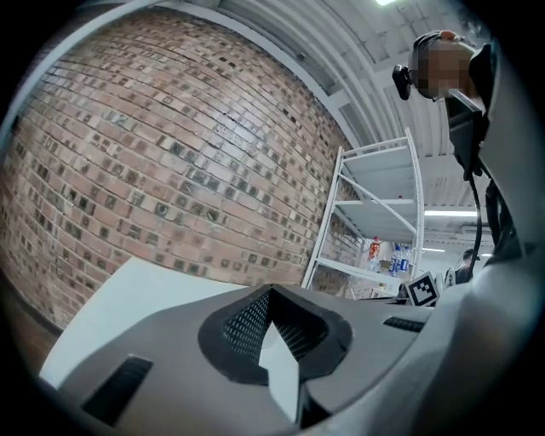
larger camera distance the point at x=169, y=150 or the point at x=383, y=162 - the point at x=383, y=162
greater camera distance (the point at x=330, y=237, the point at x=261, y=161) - the point at x=330, y=237
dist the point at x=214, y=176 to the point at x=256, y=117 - 0.430 metres
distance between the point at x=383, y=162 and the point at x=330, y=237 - 0.754 metres
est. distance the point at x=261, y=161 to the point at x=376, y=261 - 0.875 metres
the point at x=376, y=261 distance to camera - 0.618 metres
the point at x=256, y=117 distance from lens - 0.615 metres
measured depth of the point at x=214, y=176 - 0.517 metres
